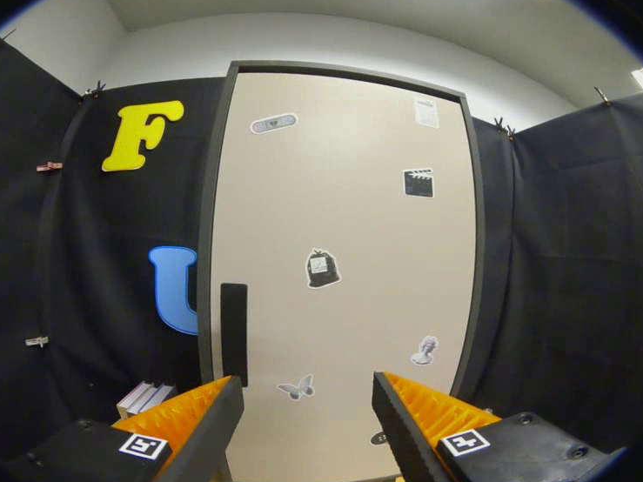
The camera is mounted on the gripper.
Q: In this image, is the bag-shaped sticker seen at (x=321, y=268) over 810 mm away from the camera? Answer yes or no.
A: no
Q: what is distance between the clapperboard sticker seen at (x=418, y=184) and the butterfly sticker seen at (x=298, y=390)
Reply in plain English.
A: About 348 mm, straight-line.
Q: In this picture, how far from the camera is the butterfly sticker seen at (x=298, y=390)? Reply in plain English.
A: It's 326 mm away.
